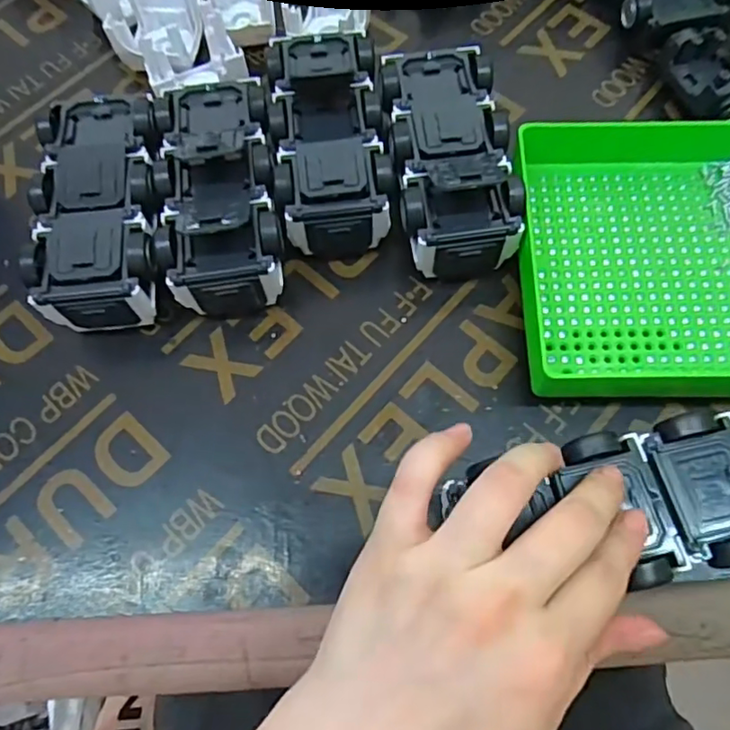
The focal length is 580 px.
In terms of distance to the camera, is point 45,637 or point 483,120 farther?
point 483,120

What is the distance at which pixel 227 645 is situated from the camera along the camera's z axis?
0.25 meters

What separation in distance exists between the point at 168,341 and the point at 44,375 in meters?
0.07

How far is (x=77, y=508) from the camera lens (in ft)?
0.94

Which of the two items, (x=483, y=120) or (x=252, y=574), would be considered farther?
(x=483, y=120)

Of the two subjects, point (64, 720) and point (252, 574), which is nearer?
point (252, 574)

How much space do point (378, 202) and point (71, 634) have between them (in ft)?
0.81

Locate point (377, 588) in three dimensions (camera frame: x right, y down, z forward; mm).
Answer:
(4, 77, 200)

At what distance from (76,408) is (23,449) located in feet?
0.10

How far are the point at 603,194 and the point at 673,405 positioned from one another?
124 mm

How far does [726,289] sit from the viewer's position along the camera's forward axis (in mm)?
304

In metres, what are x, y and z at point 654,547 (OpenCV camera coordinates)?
(0.115, 0.073, 0.232)

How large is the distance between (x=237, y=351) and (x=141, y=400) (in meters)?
0.06

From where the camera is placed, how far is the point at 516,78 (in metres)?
0.38

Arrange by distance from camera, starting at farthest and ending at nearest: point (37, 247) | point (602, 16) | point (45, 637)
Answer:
point (602, 16) > point (37, 247) > point (45, 637)

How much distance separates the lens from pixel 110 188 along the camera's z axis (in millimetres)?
300

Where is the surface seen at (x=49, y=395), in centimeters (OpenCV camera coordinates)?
(-16.6, 1.6, 30.5)

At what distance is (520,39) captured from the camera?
38.3 centimetres

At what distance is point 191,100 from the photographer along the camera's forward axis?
0.33 meters

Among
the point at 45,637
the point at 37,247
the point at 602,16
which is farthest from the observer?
the point at 602,16

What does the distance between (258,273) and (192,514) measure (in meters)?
0.12

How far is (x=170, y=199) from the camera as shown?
0.981 ft

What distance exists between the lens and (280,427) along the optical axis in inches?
11.71
